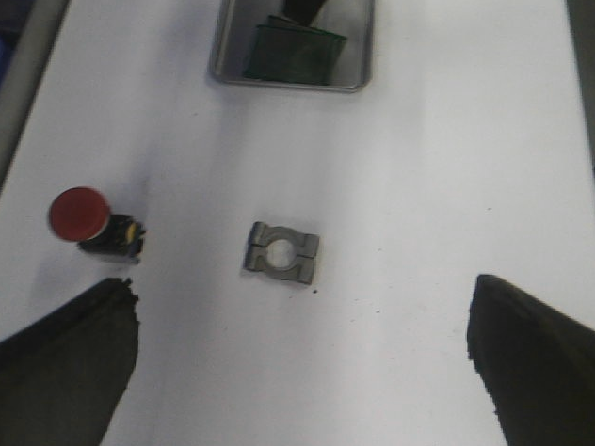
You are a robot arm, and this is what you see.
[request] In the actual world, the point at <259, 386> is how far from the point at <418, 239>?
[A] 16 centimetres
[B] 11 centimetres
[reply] A
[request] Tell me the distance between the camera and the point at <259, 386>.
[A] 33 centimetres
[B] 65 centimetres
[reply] A
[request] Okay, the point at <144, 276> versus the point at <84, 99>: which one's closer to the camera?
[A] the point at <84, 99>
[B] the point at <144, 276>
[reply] B
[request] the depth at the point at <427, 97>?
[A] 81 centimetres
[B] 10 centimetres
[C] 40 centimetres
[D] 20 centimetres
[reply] C
